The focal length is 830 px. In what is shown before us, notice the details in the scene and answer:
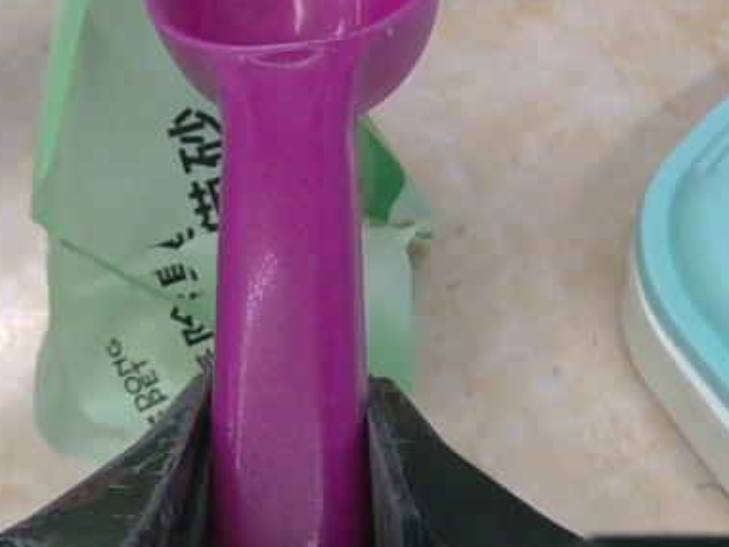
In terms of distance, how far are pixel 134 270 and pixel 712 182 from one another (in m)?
0.28

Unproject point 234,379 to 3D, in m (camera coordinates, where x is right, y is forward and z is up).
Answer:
(-0.019, 0.117, -0.015)

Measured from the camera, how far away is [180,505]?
93 millimetres

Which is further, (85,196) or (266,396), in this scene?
(85,196)

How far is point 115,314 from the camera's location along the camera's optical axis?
0.33 metres

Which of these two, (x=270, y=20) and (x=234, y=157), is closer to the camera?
(x=234, y=157)

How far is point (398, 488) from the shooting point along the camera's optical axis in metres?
0.09

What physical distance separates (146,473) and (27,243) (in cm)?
44.4

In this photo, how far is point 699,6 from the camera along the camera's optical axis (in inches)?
24.12

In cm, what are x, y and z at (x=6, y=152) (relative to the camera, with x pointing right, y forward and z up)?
(-23.0, 51.9, 7.8)

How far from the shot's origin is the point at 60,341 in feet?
1.03

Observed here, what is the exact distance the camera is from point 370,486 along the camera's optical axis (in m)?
0.12

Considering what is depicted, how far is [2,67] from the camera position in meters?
0.54

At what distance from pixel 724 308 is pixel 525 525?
0.35m

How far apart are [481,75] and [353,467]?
0.49 metres

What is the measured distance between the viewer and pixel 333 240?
0.13 meters

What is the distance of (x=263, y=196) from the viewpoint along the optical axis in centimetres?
12.8

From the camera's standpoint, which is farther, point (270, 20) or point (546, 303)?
point (546, 303)

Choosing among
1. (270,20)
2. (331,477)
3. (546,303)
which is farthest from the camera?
(546,303)

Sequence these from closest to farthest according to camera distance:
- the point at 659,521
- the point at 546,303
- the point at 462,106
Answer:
the point at 659,521, the point at 546,303, the point at 462,106

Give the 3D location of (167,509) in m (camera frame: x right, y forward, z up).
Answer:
(-0.021, 0.087, -0.025)

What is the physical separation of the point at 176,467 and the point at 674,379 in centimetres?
39.3

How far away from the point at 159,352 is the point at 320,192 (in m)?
0.24
